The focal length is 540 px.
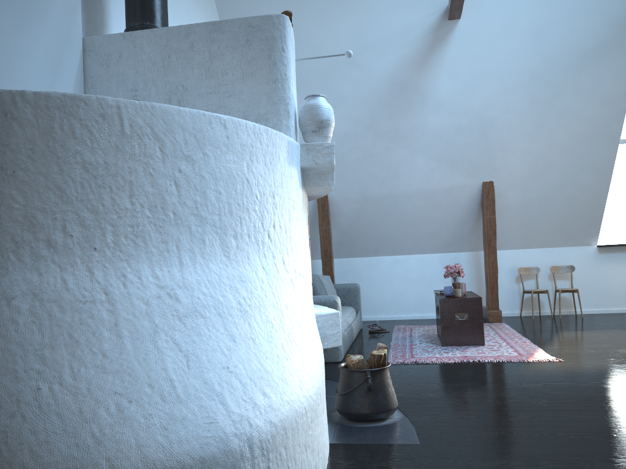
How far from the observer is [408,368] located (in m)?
4.59

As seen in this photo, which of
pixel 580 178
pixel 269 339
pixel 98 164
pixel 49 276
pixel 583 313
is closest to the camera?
pixel 49 276

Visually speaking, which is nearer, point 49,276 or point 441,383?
point 49,276

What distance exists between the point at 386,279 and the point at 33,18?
20.3ft

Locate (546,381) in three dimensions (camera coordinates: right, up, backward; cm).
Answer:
(167, -106, -389)

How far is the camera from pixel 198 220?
2138 millimetres

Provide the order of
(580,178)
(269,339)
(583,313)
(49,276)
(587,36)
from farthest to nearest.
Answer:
(583,313)
(580,178)
(587,36)
(269,339)
(49,276)

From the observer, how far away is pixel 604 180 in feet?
22.8

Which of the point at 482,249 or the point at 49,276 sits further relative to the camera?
the point at 482,249

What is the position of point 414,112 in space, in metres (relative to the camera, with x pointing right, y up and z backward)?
(1.24, 1.50, -6.62)

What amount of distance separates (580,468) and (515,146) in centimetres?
510

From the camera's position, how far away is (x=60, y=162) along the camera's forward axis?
1865 mm

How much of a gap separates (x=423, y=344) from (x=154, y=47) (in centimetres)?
405

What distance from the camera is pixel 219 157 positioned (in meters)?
2.24

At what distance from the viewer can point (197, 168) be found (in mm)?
2153

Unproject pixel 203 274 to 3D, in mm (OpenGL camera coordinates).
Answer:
(-419, -154, -2082)

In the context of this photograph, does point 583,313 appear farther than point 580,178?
Yes

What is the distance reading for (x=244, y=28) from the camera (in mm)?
2957

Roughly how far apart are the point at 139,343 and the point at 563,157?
639cm

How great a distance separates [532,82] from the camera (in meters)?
6.26

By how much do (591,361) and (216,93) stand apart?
369 centimetres

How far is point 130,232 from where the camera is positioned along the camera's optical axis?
1.96m

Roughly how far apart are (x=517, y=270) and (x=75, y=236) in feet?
23.0
